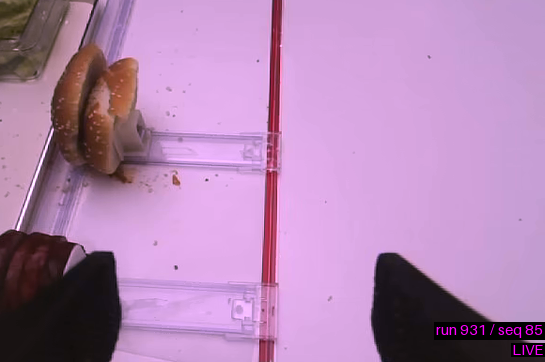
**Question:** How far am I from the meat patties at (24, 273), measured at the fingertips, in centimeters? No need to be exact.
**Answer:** About 20 centimetres.

